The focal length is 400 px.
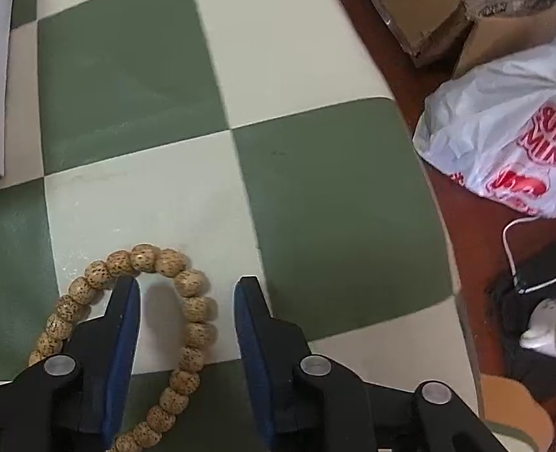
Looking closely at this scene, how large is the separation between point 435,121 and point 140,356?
56.3 centimetres

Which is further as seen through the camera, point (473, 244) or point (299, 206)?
point (473, 244)

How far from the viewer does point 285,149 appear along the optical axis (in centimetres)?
14.8

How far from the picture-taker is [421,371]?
14.2cm

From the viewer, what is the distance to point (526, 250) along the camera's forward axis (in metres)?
0.61

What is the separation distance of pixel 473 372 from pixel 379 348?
1.86 inches

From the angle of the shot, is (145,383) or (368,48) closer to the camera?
(145,383)

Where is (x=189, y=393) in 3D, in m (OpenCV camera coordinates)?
(-0.029, 0.060, 0.133)

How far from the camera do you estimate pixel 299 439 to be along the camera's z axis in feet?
0.23

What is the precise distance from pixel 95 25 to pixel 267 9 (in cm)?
7.7

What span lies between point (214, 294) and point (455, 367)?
0.325 ft

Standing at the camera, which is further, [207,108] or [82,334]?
[207,108]

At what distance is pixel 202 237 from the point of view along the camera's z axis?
14.2cm

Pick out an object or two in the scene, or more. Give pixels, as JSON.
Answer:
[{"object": "tan wooden bead bracelet", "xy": [189, 285]}]

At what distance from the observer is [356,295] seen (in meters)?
0.14

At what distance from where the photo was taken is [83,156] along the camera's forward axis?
0.14 meters

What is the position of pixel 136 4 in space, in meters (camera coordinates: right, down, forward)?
(-0.059, -0.098, 0.152)

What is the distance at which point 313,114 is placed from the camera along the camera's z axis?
150 mm
